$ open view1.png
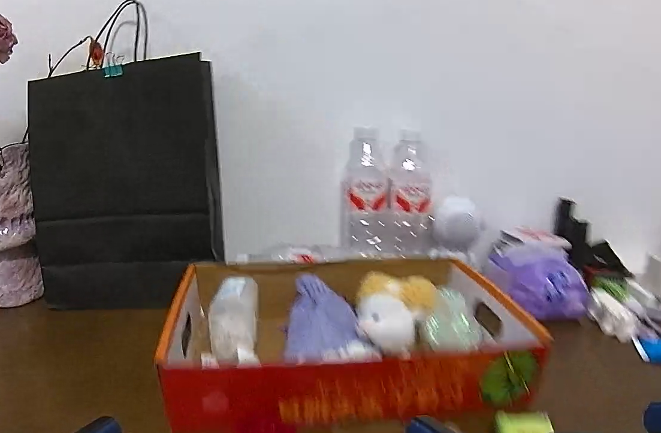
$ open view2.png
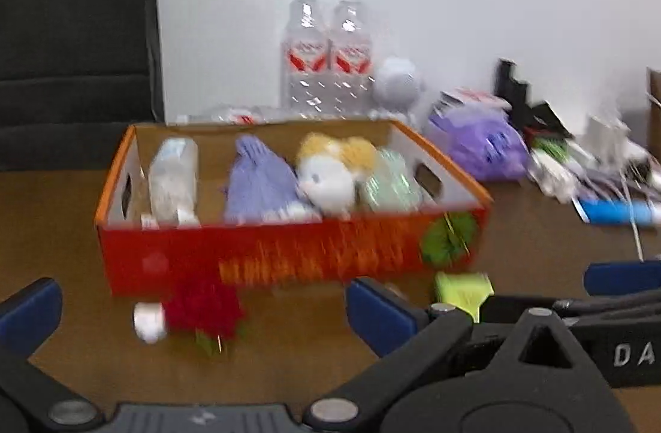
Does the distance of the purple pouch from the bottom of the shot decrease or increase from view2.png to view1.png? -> Decrease
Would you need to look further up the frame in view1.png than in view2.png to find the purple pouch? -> No
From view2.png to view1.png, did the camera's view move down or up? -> Up
